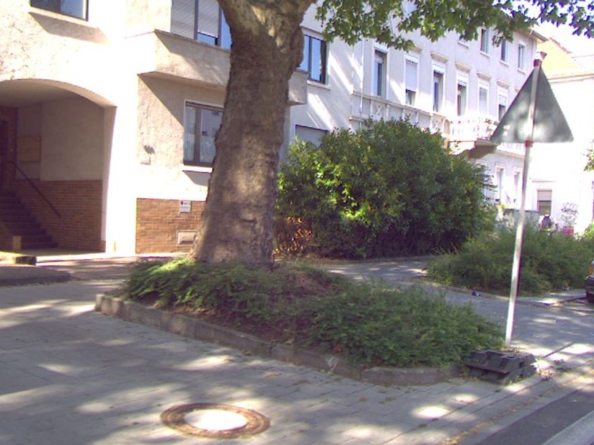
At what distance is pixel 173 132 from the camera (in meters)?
18.8

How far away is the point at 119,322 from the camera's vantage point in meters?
8.04

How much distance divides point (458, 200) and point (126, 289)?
608 inches

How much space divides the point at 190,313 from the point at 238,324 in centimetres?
62

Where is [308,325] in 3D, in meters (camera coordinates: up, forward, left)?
(-0.98, 7.20, -0.10)

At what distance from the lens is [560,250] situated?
17.6m

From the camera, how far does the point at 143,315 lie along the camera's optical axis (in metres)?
8.20

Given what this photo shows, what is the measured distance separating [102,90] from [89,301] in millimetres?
9280

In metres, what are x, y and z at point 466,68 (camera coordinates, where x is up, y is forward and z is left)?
(6.92, 34.73, -7.79)

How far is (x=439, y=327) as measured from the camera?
704 cm

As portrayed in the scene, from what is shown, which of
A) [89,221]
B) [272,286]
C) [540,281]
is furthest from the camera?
[89,221]

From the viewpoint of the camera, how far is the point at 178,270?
26.8 ft

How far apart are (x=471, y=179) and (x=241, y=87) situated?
54.0 feet

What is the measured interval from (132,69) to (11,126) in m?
5.86

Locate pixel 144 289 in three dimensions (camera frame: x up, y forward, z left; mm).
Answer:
(-762, 8200, 1782)

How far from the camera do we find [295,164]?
20.2m

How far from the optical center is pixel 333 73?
25.6 metres

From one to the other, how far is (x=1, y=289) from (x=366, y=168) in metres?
11.2

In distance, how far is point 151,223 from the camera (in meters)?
18.0

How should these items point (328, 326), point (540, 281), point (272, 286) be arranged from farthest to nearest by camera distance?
1. point (540, 281)
2. point (272, 286)
3. point (328, 326)

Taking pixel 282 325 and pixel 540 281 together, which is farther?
pixel 540 281

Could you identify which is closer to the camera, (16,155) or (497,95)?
(16,155)

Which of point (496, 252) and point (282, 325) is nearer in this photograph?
point (282, 325)
